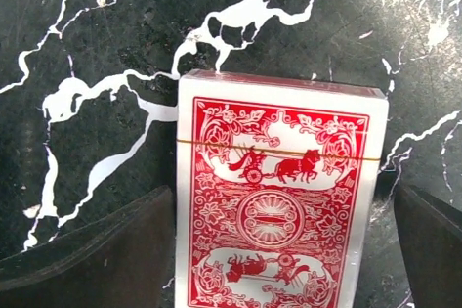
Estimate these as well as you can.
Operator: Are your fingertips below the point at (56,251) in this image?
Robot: No.
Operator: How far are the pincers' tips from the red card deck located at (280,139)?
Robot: 24 mm.
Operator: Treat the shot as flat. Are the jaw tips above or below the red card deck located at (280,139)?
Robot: Below.
